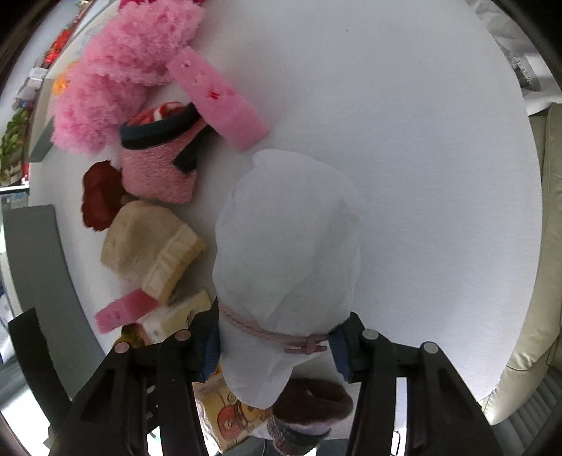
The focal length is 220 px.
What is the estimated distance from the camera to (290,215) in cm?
7.7

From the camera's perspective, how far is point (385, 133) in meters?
0.147

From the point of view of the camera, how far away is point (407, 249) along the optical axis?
0.528ft

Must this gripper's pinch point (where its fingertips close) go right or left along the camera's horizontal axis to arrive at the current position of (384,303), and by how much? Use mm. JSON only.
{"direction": "right", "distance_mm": 97}

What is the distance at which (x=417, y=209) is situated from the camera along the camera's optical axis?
0.506ft

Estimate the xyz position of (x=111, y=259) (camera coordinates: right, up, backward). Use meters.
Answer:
(-0.145, -0.017, -0.152)

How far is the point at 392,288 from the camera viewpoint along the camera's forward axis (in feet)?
0.551

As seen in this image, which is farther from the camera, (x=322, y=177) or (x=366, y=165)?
(x=366, y=165)

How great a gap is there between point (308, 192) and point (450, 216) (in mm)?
165

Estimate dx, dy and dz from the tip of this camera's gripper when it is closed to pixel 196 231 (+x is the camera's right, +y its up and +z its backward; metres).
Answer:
(-0.070, 0.044, -0.052)

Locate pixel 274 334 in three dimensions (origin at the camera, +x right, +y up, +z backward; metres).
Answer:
(0.000, -0.038, -0.082)

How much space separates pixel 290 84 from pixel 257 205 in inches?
5.52

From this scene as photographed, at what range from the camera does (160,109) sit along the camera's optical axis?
0.430 ft

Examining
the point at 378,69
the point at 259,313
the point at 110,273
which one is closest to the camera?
the point at 259,313

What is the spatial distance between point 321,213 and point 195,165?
133mm

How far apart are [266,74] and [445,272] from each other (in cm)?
24.6

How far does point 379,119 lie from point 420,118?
1.74 inches

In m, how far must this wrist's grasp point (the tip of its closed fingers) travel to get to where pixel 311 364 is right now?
0.114

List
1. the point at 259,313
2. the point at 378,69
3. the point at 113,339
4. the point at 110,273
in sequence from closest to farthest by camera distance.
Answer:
the point at 259,313
the point at 378,69
the point at 110,273
the point at 113,339

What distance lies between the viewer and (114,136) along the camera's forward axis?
6.67 inches

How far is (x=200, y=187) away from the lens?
17.5 cm

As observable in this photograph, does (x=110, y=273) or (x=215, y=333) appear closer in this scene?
(x=215, y=333)

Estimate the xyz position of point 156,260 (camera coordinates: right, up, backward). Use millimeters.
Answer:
(-97, -17, -158)

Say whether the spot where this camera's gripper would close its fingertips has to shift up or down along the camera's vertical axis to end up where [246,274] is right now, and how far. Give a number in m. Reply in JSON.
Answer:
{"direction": "up", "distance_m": 0.024}

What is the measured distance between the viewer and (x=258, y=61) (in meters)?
0.148

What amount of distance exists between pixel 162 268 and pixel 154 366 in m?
0.108

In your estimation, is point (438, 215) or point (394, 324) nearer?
point (438, 215)
